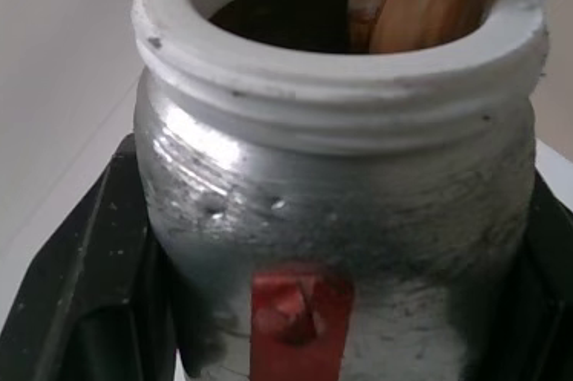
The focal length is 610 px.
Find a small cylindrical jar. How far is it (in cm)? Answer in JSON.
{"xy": [377, 170], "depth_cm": 5.4}
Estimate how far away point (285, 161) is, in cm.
5.4
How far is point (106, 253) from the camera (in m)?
0.063
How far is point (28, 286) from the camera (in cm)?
6.1
